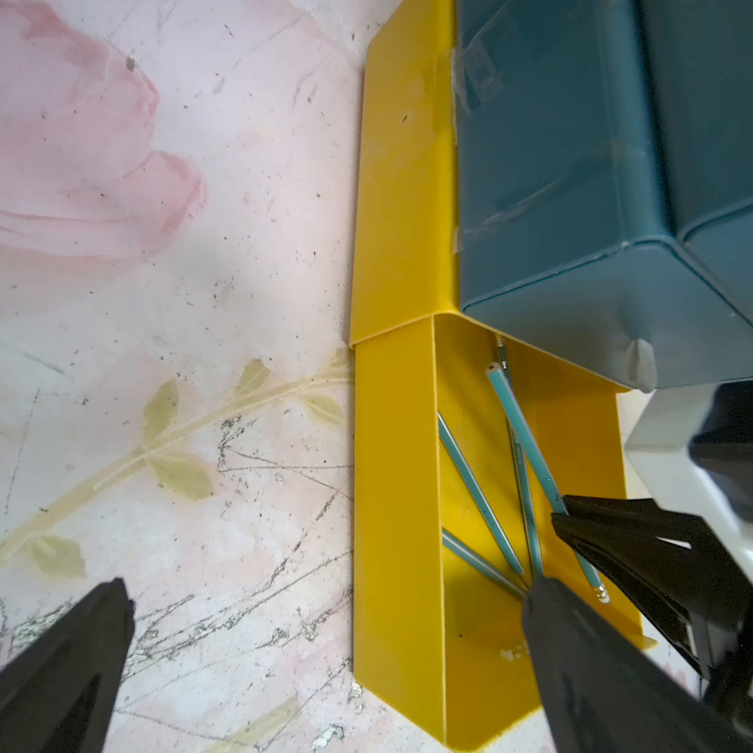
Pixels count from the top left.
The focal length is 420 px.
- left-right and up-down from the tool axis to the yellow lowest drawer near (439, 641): right by 44 millimeters, down by 79 millimeters
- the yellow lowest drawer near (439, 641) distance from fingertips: 100 millimeters
